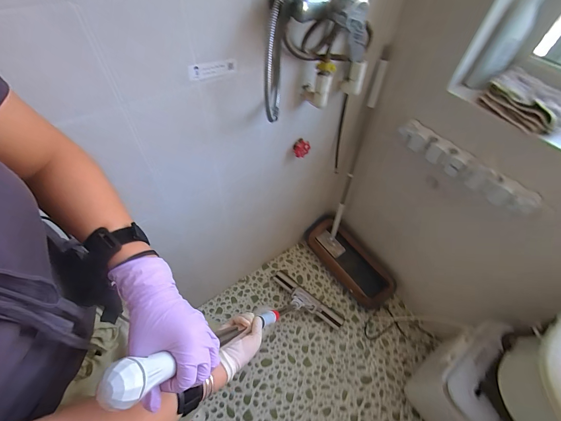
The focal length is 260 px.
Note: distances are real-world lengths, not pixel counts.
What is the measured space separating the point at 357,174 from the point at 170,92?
0.788 meters

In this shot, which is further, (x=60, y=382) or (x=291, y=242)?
(x=291, y=242)

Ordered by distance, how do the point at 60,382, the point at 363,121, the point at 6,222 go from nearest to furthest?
the point at 6,222 < the point at 60,382 < the point at 363,121

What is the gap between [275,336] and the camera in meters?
1.173

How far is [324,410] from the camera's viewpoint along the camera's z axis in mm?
1025

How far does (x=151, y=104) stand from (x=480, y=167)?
81.0cm

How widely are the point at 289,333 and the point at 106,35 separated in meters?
1.177

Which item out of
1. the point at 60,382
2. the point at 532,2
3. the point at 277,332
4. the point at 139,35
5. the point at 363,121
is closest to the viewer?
the point at 60,382

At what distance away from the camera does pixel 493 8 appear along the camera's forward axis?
61.2 cm

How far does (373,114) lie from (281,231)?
63.3cm

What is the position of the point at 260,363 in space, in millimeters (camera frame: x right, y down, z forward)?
(-83, 647, 1102)

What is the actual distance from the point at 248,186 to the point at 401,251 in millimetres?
781

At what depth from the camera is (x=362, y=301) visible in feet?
4.162

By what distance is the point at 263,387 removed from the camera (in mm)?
1058

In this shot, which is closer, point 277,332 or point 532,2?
point 532,2

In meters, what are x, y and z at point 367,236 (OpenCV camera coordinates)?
(0.417, 0.124, 1.260)

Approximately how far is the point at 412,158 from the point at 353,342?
825 mm

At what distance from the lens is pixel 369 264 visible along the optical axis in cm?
133.7

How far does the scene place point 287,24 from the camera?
1.693 feet

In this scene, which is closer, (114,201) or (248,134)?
(114,201)

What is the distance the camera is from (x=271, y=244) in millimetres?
1280

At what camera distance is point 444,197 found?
34.86 inches

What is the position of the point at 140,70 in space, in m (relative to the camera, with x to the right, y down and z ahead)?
(-0.238, -0.237, 0.443)
